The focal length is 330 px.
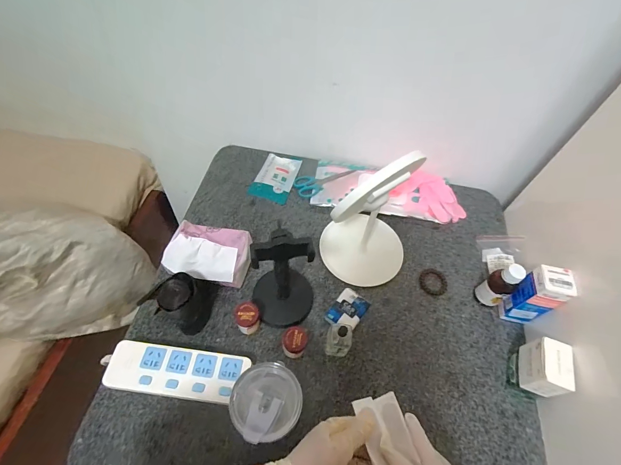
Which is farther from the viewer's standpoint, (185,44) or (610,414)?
(185,44)

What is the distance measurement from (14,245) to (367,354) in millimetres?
780

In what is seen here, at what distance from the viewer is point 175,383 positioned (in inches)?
19.93

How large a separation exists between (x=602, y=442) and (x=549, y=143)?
607 mm

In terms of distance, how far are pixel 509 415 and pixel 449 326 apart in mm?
159

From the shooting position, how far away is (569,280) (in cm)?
51.4

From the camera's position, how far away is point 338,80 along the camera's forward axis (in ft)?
2.821

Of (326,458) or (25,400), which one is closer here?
(326,458)

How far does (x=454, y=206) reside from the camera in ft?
2.488

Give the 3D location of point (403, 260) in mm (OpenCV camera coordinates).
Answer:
(191, 58, 680)

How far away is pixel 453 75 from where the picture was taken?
29.39 inches

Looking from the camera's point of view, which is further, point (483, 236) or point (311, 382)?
point (483, 236)

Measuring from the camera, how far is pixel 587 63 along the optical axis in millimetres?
599

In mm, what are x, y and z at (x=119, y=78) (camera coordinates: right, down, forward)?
(-512, -412, 886)

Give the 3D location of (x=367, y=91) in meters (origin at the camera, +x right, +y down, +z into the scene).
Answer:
(0.143, -0.357, 0.836)

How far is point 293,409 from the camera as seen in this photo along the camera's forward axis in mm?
398

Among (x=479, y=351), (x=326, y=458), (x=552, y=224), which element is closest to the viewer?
(x=326, y=458)

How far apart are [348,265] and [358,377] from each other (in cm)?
20.9

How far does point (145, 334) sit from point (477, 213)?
29.14 inches

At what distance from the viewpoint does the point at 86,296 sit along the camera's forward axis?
813mm

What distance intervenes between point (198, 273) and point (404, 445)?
0.397 metres

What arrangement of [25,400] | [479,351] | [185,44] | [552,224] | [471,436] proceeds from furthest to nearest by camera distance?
[185,44]
[25,400]
[552,224]
[479,351]
[471,436]

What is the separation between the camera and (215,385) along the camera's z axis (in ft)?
1.673
